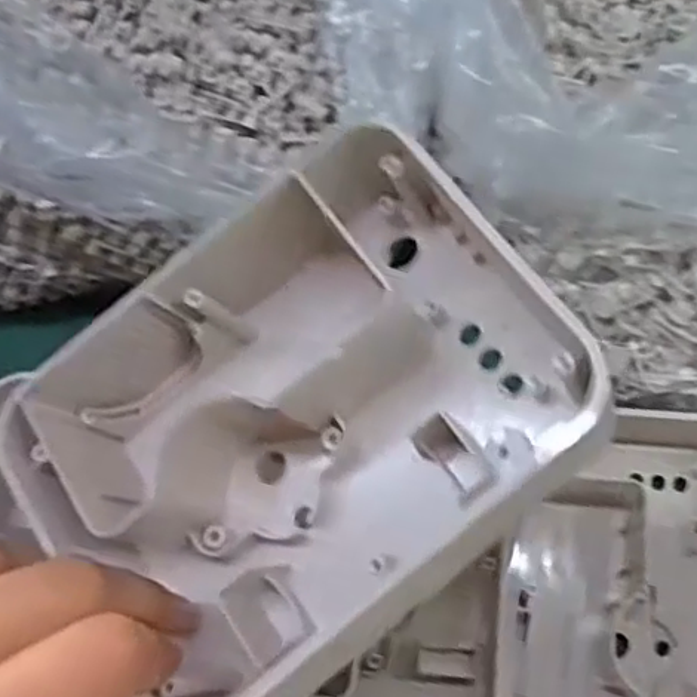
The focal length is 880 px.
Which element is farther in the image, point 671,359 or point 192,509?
point 671,359

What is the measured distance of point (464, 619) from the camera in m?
0.341

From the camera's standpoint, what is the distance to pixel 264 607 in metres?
0.228

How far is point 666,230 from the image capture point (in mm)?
308

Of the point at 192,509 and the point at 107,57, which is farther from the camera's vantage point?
the point at 107,57

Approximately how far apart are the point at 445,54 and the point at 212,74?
90 mm

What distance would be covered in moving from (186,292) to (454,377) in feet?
0.235

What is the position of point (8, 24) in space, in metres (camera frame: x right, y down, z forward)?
(-0.125, -0.122, 0.348)

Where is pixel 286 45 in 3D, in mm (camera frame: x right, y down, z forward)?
(-22, -115, 337)

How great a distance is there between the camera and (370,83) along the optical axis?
0.318 m

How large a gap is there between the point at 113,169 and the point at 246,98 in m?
0.068

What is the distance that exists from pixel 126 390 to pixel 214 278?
0.135 feet

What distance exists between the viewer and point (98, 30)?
1.195 ft

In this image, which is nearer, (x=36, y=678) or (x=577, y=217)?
(x=36, y=678)

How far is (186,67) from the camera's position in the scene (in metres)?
0.347

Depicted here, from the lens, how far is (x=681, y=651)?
0.318 metres

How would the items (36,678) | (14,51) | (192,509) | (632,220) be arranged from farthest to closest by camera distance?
(14,51) → (632,220) → (192,509) → (36,678)

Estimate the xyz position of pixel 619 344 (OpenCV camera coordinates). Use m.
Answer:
(0.107, -0.001, 0.334)

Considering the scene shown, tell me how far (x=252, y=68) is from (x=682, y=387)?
205 millimetres

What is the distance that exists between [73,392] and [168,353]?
0.083ft

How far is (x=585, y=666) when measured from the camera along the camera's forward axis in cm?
32.2

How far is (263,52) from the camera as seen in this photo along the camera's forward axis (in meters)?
0.333

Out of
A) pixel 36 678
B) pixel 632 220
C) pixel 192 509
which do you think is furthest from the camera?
pixel 632 220
